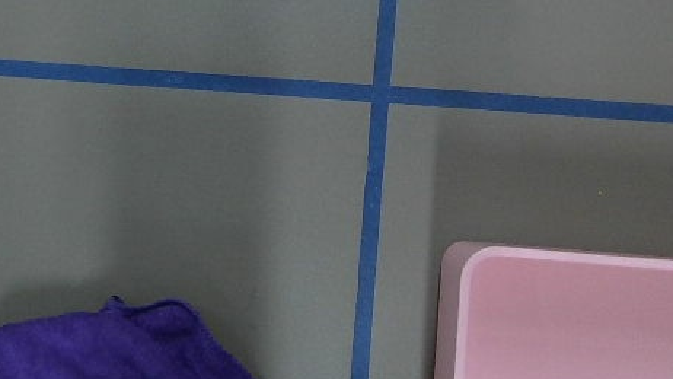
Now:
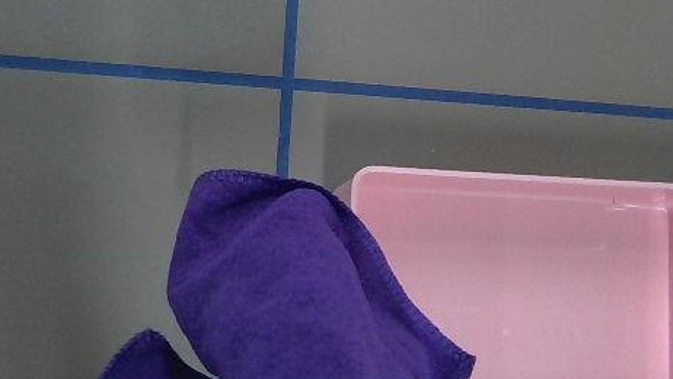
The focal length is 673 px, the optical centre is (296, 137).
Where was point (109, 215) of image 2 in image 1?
[140, 270]
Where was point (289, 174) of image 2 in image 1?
[380, 221]
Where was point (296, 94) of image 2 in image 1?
[392, 108]
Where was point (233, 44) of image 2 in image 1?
[307, 39]
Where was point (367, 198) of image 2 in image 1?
[496, 262]
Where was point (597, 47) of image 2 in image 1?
out of view
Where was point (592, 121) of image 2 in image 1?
out of view
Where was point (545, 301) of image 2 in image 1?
out of view
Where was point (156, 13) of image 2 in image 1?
out of view
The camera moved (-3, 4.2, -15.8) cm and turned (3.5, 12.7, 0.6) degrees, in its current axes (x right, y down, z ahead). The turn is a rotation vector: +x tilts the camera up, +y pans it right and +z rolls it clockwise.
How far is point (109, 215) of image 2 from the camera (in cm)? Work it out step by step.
Same point in image 1: (140, 270)
Lens distortion: small
With the camera's turn undone = (140, 270) rotated by (-3.5, -12.7, -0.6) degrees = (-31, 329)
Parallax in x = -31 - 109 = -140 px
Pixels from centre = -31 - 296 = -327 px
Depth = (focal length × move right - pixels from centre × move ahead) / parallax = (673 × (-3) - (-327) × (-15.8)) / (-140) = (-2019 - 5166.6) / (-140) = -7185.6 / (-140) = 51.3 cm
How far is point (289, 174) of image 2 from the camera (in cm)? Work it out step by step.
Same point in image 1: (380, 221)
Lens distortion: small
With the camera's turn undone = (380, 221) rotated by (-3.5, -12.7, -0.6) degrees = (231, 263)
Parallax in y = 263 - 174 = 89 px
Pixels from centre = 263 - 137 = 126 px
Depth = (focal length × move down - pixels from centre × move ahead) / parallax = (673 × 4.2 - 126 × (-15.8)) / 89 = (2826.6 - (-1990.8)) / 89 = 4817.4 / 89 = 54.1 cm
